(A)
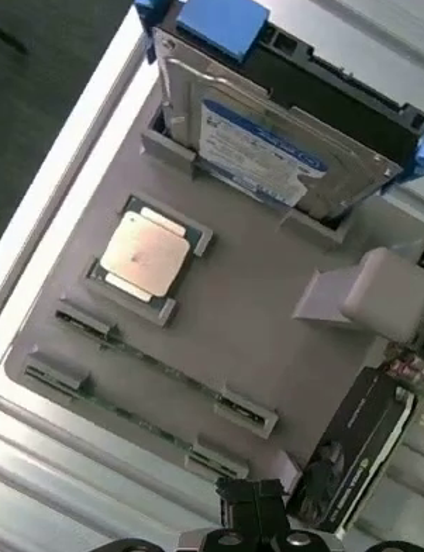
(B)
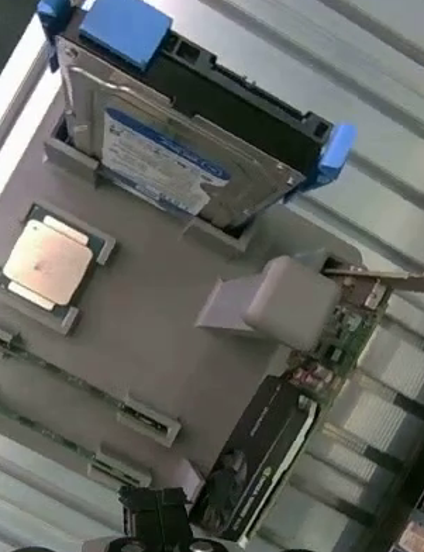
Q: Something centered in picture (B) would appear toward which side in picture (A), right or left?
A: Right
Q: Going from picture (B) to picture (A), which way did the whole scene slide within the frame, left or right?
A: Right
